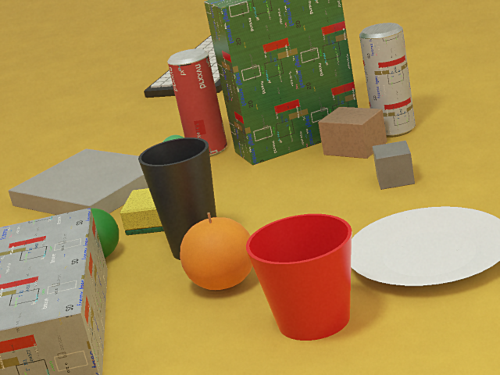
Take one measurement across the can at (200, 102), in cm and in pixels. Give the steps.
Physical size: about 5.1 cm
Endpoints: (178, 107), (217, 99)
Apparent size = sqrt((217 - 178)^2 + (107 - 99)^2) = 40 px
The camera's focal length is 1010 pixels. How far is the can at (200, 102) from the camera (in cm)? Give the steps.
Distance from the camera = focal length * physical size / apparent size = 1010 * 5.1 / 40 = 128.8 cm
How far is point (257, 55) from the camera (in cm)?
121.2
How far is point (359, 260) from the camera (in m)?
0.951
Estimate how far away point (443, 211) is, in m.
1.011
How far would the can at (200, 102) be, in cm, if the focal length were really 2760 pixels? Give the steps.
Distance from the camera = focal length * physical size / apparent size = 2760 * 5.1 / 40 = 351.9 cm
